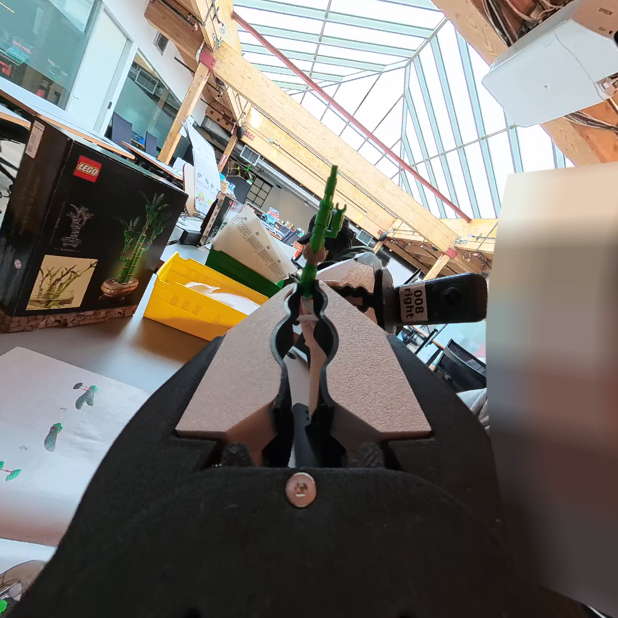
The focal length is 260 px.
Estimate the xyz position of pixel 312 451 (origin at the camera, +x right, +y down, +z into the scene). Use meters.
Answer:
(0.005, 0.243, 0.441)

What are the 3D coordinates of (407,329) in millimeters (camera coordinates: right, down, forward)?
(1777, 369, 4685)

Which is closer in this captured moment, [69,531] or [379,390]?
[69,531]

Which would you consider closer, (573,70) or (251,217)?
(251,217)

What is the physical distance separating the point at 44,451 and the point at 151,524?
327 mm

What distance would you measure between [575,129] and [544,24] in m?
1.025

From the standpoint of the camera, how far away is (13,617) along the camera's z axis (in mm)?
40

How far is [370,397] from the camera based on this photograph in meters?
0.072

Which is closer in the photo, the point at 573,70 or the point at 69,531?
the point at 69,531

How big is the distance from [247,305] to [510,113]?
2.506 meters

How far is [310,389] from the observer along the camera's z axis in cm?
33.3

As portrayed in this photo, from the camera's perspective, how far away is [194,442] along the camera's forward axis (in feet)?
0.205

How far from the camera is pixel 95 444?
0.285 meters

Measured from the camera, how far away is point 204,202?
1.358 meters

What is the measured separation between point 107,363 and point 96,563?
438 mm

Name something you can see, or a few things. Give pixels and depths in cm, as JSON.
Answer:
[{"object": "lego box", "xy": [83, 234], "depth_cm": 34.8}, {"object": "green bin", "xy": [240, 267], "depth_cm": 91.2}, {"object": "yellow bin", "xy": [200, 301], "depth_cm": 54.3}, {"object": "green lego stalk", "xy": [322, 230], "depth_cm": 13.4}]

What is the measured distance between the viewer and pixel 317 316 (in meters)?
0.129

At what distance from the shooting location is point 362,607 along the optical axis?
0.123ft
